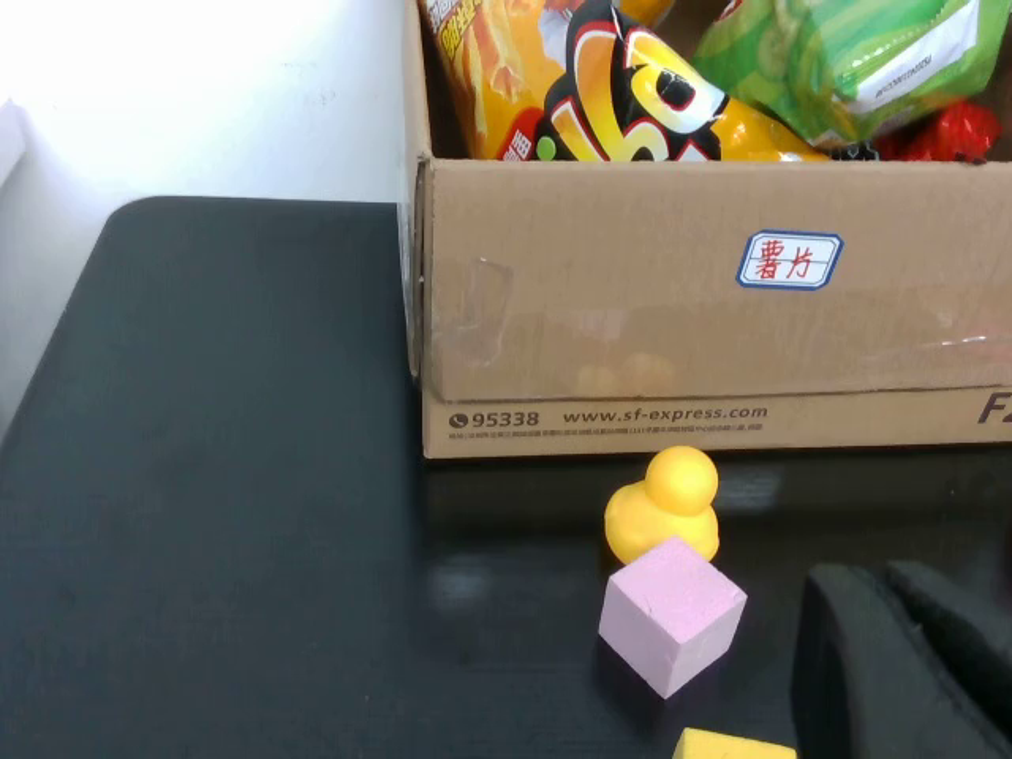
Determine the physical width of the pink cube seen at x=672, y=609. A rough figure will do. Answer in a sentence.
The pink cube seen at x=672, y=609 measures 2 inches across.

What depth would a depth sensor at the camera report for the pink cube seen at x=672, y=609? A rough figure will do. Answer in a sentence.
The pink cube seen at x=672, y=609 appears at a camera distance of 14 inches.

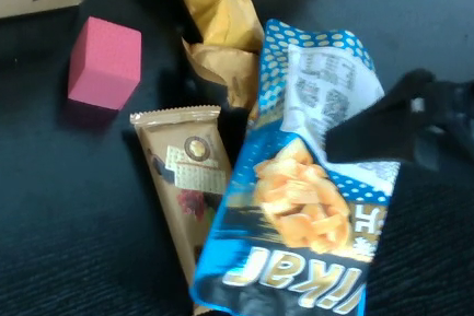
What depth would a depth sensor at the camera report for the pink cube seen at x=105, y=61? A rough figure will do. Answer in a sentence.
The pink cube seen at x=105, y=61 appears at a camera distance of 16 inches.

